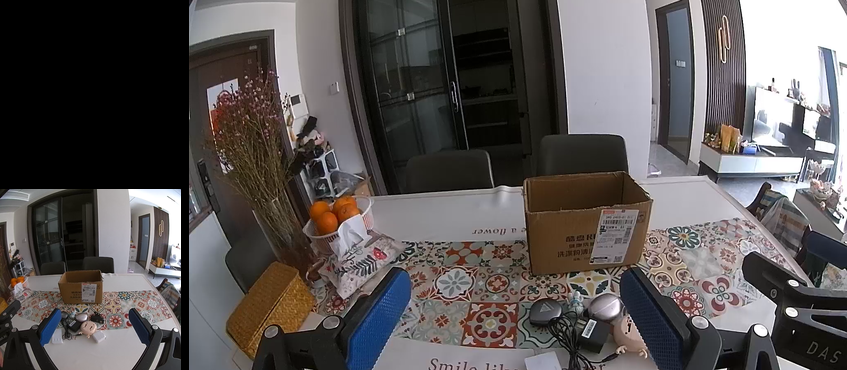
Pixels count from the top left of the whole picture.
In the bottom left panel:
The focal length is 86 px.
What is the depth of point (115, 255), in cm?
157.8
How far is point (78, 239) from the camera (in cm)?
253.9
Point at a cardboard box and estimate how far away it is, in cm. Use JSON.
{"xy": [81, 290], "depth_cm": 45.3}
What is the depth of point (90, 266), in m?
1.014
